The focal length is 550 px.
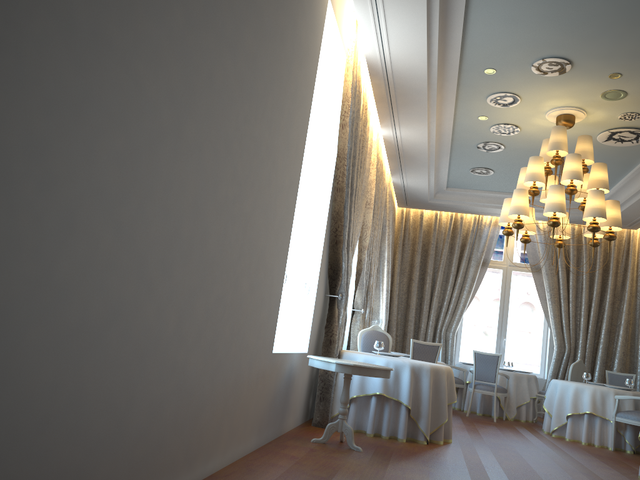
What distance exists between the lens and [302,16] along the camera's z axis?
14.4 ft

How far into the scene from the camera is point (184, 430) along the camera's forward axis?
9.99ft

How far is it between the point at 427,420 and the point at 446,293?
6.27 meters

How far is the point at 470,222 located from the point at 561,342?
3.09m

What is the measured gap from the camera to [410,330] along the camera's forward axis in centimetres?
1187

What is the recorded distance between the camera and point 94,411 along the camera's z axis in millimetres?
2195

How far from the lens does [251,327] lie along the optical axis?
3.99 metres

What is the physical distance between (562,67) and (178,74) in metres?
5.14

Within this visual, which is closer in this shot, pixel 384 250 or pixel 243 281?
pixel 243 281

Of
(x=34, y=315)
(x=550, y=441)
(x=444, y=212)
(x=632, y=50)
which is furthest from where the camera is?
(x=444, y=212)

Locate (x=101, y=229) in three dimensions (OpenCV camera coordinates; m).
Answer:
(-0.83, -0.04, 2.11)

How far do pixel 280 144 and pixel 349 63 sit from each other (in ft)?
8.01

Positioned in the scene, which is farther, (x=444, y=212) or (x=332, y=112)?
(x=444, y=212)

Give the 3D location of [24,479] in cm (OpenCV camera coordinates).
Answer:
(-98, 79, 184)

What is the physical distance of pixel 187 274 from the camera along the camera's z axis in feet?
9.45

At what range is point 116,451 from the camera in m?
2.39

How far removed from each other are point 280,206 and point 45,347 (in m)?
2.65

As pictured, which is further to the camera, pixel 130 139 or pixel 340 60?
pixel 340 60

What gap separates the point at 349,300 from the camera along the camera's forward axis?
8793 millimetres

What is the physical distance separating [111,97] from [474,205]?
1029 centimetres

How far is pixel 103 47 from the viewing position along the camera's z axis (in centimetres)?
200

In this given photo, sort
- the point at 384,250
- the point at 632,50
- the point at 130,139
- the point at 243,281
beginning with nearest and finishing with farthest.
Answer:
the point at 130,139 → the point at 243,281 → the point at 632,50 → the point at 384,250

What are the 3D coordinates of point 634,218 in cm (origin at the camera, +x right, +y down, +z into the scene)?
(608, -42, 1071)
